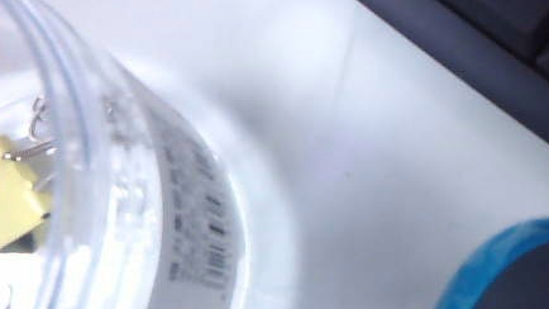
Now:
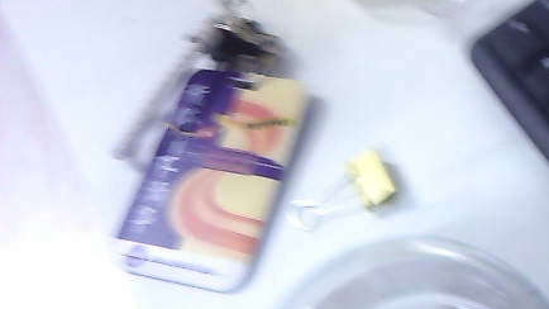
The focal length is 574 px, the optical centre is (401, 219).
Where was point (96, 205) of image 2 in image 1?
out of view
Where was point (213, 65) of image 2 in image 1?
out of view
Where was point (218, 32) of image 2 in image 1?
out of view
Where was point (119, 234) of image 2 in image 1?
out of view
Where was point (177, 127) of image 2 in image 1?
out of view
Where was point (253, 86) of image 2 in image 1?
out of view
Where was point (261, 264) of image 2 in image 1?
out of view
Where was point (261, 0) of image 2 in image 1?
out of view
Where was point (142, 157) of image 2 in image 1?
out of view
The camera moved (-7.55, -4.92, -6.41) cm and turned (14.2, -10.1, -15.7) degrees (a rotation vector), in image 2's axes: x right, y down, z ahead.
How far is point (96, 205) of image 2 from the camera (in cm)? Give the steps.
In image 1: out of view, so can't triangulate
Depth by eye ≈ 28.7 cm
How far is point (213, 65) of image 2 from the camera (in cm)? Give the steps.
In image 1: out of view, so can't triangulate
Depth by eye ≈ 30.3 cm
